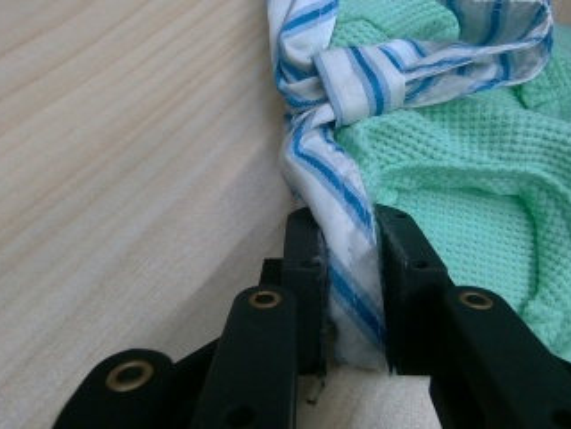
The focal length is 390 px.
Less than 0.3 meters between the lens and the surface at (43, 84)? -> yep
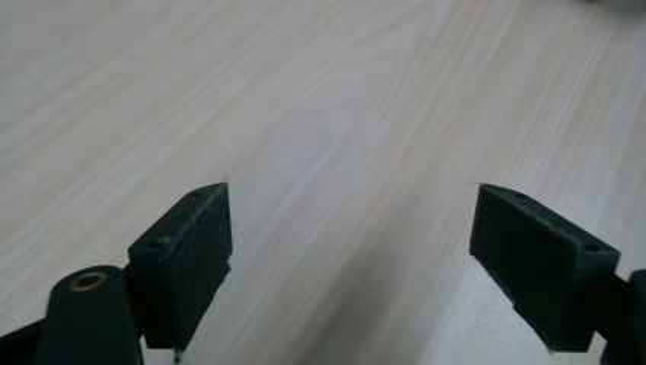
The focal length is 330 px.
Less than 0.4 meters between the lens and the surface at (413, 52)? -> yep
